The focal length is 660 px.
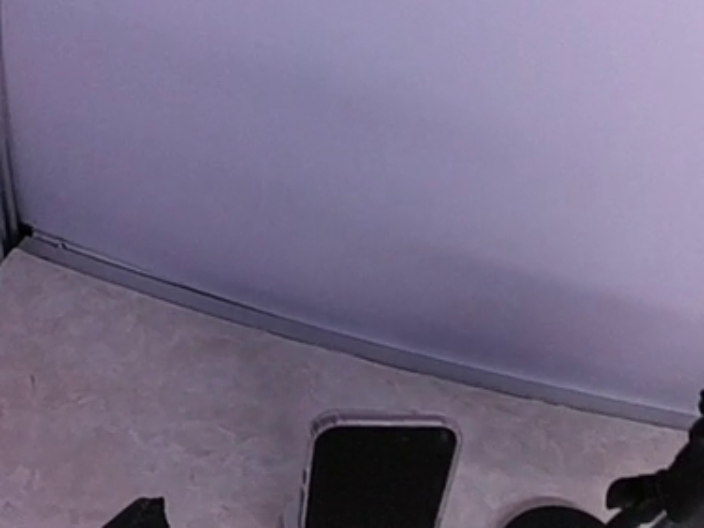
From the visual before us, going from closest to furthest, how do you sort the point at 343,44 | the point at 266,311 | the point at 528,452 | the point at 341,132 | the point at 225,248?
1. the point at 343,44
2. the point at 341,132
3. the point at 528,452
4. the point at 225,248
5. the point at 266,311

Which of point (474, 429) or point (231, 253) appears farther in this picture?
point (231, 253)

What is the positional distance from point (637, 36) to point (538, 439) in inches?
12.82

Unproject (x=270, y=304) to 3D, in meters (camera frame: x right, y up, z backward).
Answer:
(-0.072, -0.035, -0.578)

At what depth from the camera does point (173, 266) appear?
0.57 metres

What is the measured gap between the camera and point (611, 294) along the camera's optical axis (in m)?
0.50

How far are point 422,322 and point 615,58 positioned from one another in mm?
273

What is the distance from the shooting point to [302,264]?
540 millimetres

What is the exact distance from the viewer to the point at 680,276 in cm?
47.5

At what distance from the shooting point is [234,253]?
54.7 cm

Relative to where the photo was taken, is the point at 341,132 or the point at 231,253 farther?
the point at 231,253

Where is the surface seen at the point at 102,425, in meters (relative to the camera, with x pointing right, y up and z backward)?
(-0.183, -0.118, -0.451)

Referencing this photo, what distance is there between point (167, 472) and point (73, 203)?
257 mm

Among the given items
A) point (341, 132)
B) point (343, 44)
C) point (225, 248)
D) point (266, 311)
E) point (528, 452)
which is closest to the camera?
point (343, 44)

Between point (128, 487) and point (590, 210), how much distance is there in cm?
37.9

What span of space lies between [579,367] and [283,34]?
1.232ft

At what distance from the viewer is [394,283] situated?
0.53 m

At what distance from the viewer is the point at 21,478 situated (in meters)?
0.40

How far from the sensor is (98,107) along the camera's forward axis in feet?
1.58

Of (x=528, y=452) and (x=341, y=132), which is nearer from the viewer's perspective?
(x=341, y=132)

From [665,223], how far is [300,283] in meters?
0.30

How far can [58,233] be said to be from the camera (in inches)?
23.08

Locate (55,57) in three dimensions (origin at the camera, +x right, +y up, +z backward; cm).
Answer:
(-23.3, 15.3, -46.0)
